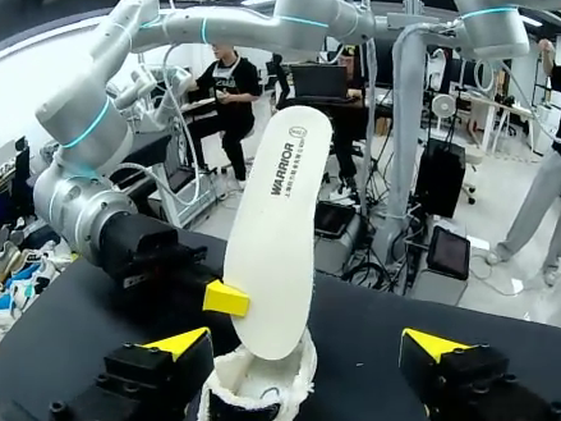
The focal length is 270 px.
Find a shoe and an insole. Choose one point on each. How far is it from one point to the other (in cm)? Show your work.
Shoe: pixel (242, 413), depth ~ 16.4 cm
Insole: pixel (270, 250), depth ~ 23.7 cm
Gap across the image ~ 11.9 cm
Depth gap = 23.7 - 16.4 = 7.3 cm
Total distance = sqrt(gap across the image**2 + depth gap**2) = sqrt(11.9**2 + 7.3**2) = 14.0 cm
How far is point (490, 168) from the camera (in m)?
2.685
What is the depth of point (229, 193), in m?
2.252
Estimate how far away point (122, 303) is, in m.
0.379
